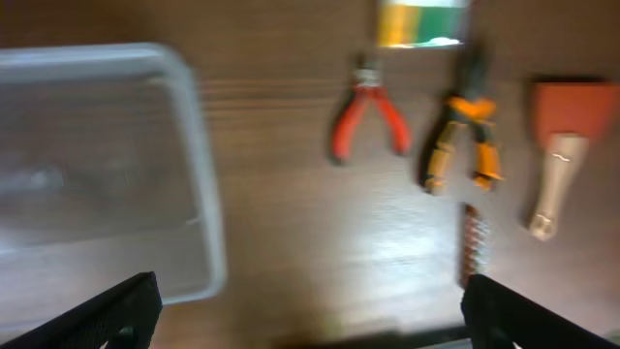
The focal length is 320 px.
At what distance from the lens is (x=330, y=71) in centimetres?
30.1

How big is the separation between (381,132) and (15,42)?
0.332 metres

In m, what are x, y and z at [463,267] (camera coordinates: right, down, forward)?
(0.199, 0.120, 0.398)

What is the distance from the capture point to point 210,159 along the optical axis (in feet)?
1.022

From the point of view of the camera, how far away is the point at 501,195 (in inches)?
14.65

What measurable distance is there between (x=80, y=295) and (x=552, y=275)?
1.933 feet

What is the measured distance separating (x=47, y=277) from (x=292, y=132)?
0.298 meters

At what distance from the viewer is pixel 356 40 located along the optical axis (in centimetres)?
29.5

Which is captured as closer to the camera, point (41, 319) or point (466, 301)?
point (466, 301)

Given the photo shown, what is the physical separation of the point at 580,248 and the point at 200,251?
0.490 metres

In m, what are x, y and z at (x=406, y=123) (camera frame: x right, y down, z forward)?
(0.103, -0.052, 0.327)

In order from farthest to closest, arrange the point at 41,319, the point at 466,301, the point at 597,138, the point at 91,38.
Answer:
the point at 597,138 → the point at 41,319 → the point at 91,38 → the point at 466,301

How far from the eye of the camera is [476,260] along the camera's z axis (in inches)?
14.96

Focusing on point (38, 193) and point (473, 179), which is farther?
point (473, 179)

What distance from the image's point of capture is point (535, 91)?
0.335 metres

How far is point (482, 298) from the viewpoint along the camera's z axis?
0.275 feet

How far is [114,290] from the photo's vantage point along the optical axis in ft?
0.257

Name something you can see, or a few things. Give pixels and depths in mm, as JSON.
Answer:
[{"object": "orange blade", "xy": [575, 109], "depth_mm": 337}]
